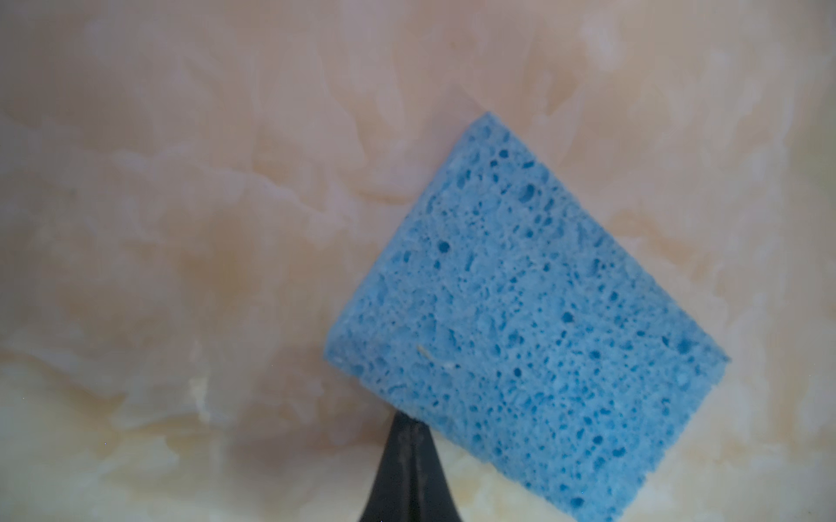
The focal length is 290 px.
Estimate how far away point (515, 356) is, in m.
0.092
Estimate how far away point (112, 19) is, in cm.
7.0
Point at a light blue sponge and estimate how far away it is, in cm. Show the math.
Position in the image: (506, 325)
Opposite edges: (460, 445), (608, 233)
Apparent size = sqrt((608 - 460)^2 + (445 - 233)^2) = 259 px
Real size ≈ 7.9 cm
Distance = focal length * real size / apparent size = 290 * 7.9 / 259 = 8.8 cm
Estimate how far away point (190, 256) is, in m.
0.080
